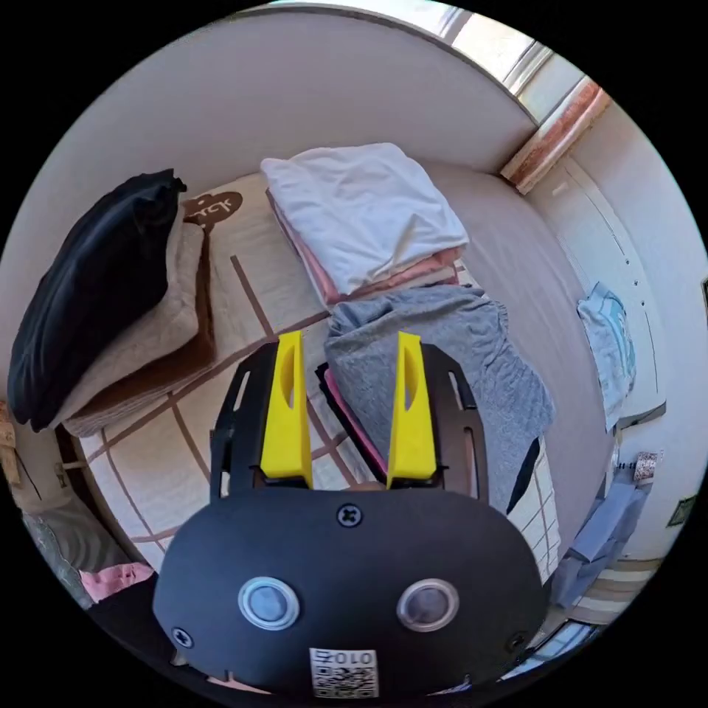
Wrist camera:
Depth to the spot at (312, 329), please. 13.9 inches.
